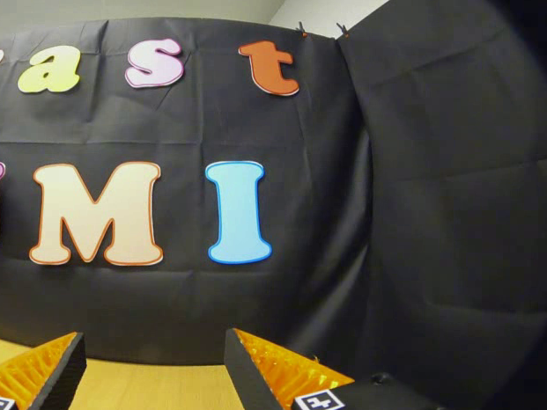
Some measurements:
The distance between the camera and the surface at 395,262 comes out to 0.820 metres.
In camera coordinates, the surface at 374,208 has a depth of 0.935 metres.
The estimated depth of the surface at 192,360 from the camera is 0.647 metres.
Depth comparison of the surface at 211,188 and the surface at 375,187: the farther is the surface at 375,187.
